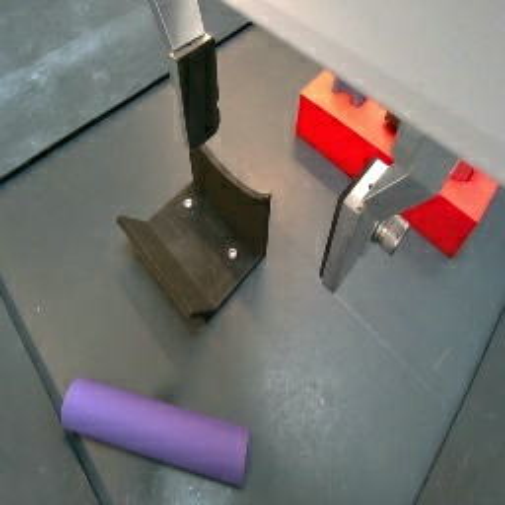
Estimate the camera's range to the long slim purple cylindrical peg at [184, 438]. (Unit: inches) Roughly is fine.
9 in.
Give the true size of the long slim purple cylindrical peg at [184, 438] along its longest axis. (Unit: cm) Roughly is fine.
15 cm.
